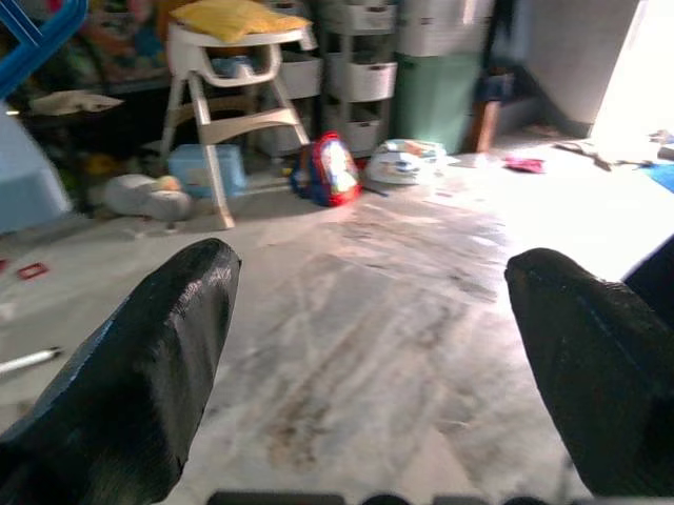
Which one is farther, camera-wise: point column 359, row 363 or point column 197, row 416? -> point column 359, row 363
Looking at this photo, is point column 301, row 431 farther from the camera than point column 455, row 371? (yes/no) -> no
Quick sanity check: point column 487, row 368 more than 57 centimeters out from the camera? (yes/no) -> yes
How far is point column 397, row 405 from me, looking through this camera? Use cm. A rough figure will do. -> 99 centimeters
I need to know if point column 314, row 382 is closer than 60 centimeters to the camera. (yes/no) -> no
